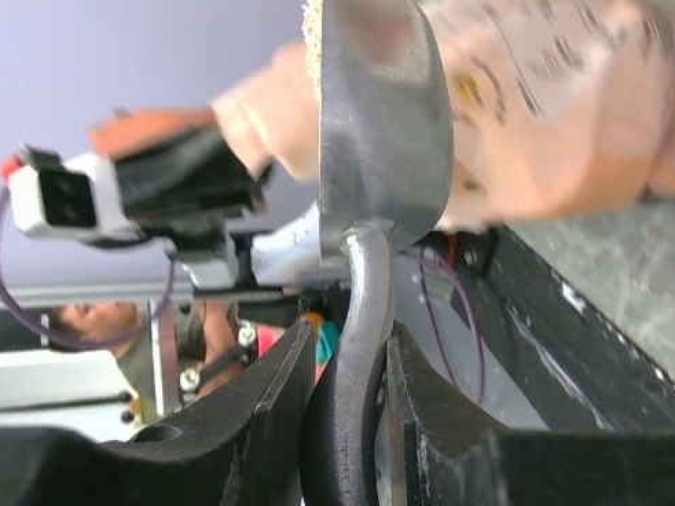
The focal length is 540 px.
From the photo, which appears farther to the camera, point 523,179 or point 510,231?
point 510,231

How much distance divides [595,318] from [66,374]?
342.1 centimetres

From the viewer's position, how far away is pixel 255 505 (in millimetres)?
75

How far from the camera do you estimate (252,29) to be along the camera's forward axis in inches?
28.98

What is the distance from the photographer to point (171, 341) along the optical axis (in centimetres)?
108.2

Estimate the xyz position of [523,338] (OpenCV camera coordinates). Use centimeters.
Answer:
(16.9, 7.8, 48.0)

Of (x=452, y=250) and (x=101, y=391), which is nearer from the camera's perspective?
(x=452, y=250)

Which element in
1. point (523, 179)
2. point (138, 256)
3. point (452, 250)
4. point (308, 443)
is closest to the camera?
point (308, 443)

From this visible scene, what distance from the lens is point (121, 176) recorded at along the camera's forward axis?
1.164 feet

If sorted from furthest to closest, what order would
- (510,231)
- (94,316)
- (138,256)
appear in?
(94,316)
(138,256)
(510,231)

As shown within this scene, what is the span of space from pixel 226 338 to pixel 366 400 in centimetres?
148.9

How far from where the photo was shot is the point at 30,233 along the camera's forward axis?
0.34 m

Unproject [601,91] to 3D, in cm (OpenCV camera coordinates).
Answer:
(13.0, -8.0, 25.9)

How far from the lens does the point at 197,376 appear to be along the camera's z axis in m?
1.49

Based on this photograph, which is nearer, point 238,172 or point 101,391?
point 238,172

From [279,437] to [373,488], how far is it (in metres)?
0.03

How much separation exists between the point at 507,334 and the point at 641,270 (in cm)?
16.9

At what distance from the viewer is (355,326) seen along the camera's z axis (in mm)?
126

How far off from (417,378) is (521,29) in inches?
9.22

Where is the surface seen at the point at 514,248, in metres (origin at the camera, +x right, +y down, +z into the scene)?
(0.167, -0.004, 0.499)

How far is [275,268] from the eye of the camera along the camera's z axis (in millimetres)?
682

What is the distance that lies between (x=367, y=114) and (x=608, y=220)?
0.31m

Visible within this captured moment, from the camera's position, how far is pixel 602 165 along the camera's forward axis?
0.897ft
